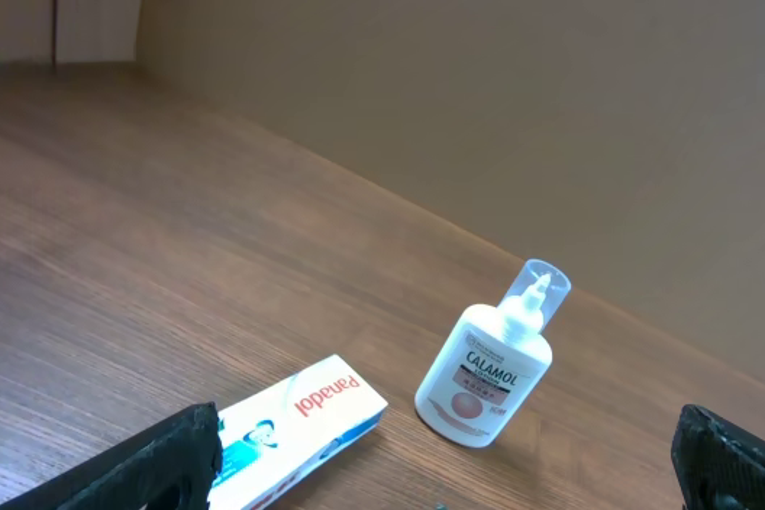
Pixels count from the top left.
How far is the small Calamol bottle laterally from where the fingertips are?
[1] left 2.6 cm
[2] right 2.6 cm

[2]

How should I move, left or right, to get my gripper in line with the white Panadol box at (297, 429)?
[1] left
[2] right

[1]

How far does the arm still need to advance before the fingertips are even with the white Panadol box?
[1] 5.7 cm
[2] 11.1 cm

[2]

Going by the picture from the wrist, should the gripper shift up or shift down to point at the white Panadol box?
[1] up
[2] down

[2]

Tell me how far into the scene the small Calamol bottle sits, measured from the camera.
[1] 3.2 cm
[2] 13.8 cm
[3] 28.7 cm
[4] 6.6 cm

[3]

